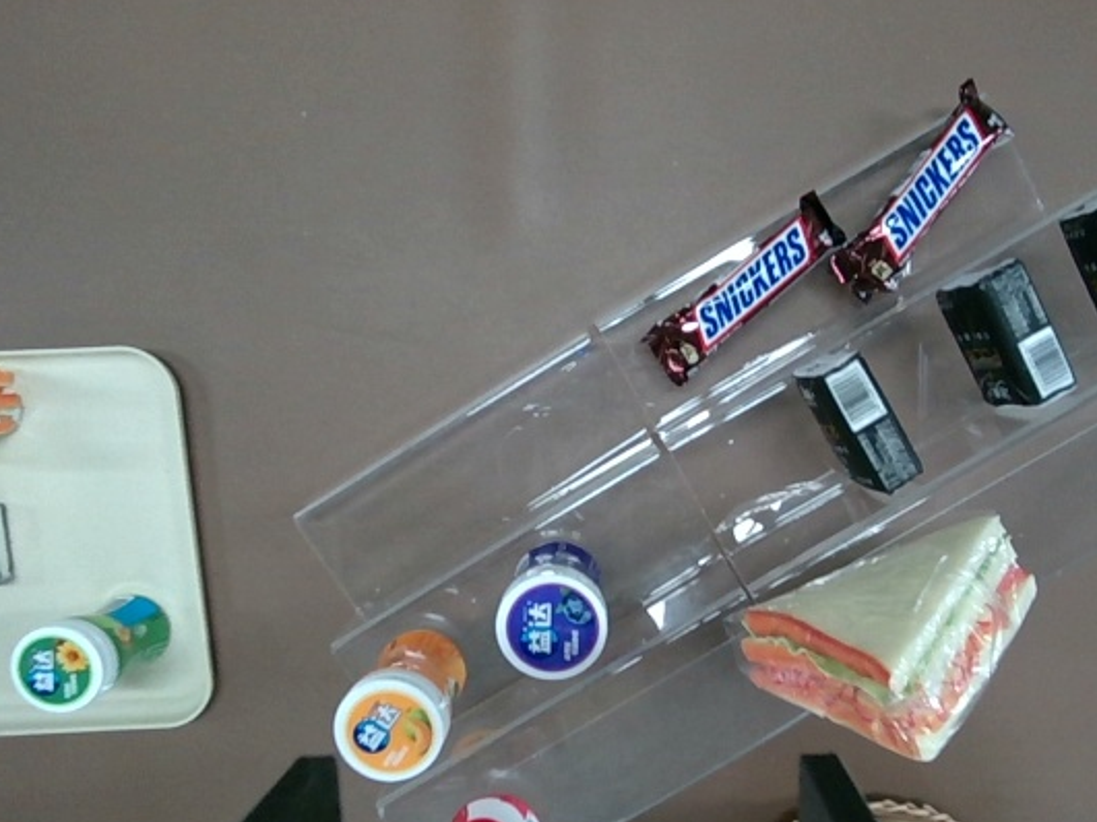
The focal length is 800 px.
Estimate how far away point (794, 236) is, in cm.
48.8
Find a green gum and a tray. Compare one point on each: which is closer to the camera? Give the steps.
Green gum: pixel (71, 659), depth ≈ 47.5 cm
Tray: pixel (100, 447), depth ≈ 54.1 cm
Comparison: 47.5 < 54.1
Answer: green gum
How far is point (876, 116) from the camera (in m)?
0.524
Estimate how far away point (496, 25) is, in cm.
51.1
